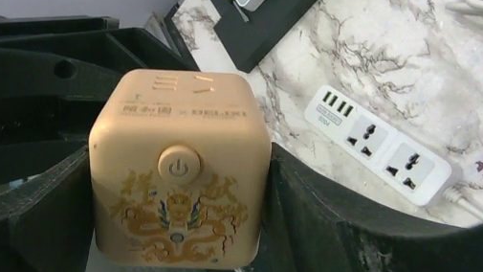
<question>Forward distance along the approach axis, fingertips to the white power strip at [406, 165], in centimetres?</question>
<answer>9.8 cm</answer>
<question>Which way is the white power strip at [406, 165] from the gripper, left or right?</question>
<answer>Right</answer>
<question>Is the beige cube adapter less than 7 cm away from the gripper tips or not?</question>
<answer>Yes</answer>
